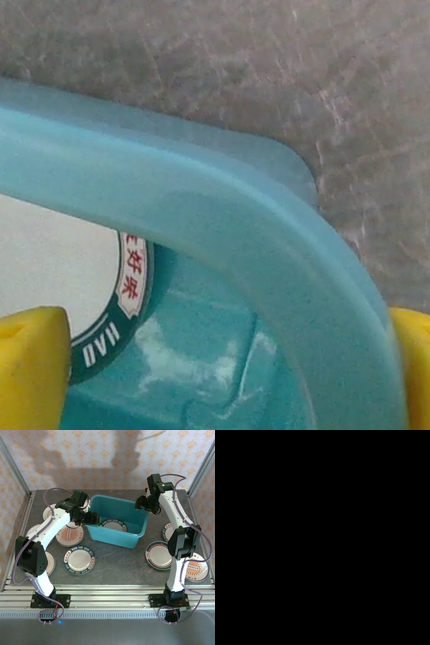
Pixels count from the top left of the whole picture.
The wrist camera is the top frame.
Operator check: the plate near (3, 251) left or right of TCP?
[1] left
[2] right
1
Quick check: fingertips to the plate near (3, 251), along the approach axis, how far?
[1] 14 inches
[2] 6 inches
2
